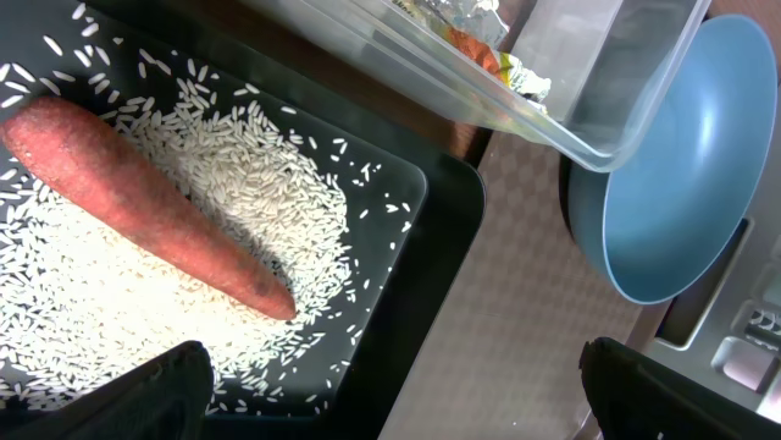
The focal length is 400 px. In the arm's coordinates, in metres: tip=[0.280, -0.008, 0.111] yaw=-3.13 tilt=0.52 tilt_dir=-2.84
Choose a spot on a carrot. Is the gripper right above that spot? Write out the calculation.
Carrot: pixel (57, 138)
Going straight down, the gripper lands at: (275, 224)
Offset right in the image ≈ -0.071 m
Offset up in the image ≈ 0.047 m
Image right, in the arm's axes = (cos(yaw), sin(yaw)) = (cos(-3.13), sin(-3.13)) = (-1.000, -0.012)
Image up, in the arm's axes = (-sin(yaw), cos(yaw)) = (0.012, -1.000)
Move = offset right × image right + offset up × image up = -0.071 × (-1.000, -0.012) + 0.047 × (0.012, -1.000) = (0.072, -0.046) m
Target = tip + move = (0.280, -0.008) + (0.072, -0.046) = (0.352, -0.054) m
Length of the move = √(0.072² + (-0.046)²) = 0.085 m
Lined up (within 0.02 m)? 0.085 ≥ 0.02, so no
